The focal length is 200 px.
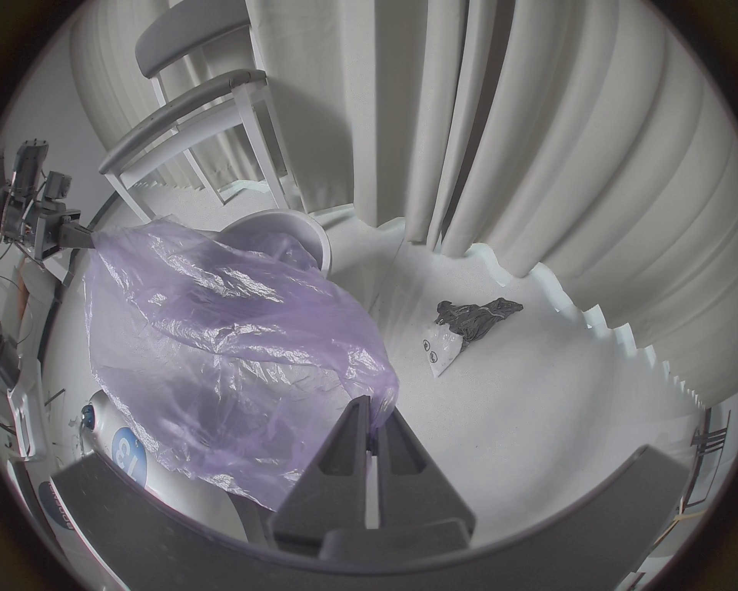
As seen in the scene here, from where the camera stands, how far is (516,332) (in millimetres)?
419

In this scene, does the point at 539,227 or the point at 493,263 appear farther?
the point at 493,263

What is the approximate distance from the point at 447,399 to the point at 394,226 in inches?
18.85

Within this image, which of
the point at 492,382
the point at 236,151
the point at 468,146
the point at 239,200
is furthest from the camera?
the point at 239,200

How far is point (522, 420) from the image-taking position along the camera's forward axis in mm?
324

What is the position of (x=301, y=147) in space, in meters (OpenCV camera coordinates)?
(-0.168, -0.366, 0.407)

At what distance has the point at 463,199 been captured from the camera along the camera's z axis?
1.143 ft

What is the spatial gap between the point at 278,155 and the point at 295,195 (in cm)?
19.6

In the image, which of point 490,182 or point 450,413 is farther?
point 450,413

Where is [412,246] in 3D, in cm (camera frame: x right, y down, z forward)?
(12.1, -13.9, 54.2)

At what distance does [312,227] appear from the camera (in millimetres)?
264

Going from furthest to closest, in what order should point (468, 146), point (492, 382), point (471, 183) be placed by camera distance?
1. point (492, 382)
2. point (471, 183)
3. point (468, 146)

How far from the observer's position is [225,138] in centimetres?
52.8

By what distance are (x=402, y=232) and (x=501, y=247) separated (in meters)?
0.280

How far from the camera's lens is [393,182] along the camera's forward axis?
438 mm

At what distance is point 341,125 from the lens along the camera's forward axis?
1.247ft

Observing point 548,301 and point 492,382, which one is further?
point 548,301

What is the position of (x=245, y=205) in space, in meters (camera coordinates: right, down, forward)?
(-0.493, -0.362, 0.670)

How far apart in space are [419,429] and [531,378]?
0.289 m

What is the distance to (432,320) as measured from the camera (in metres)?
0.448

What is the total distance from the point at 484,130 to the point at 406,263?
0.349m

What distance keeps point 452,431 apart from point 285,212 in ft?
1.637

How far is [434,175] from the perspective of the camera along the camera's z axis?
33.6 cm
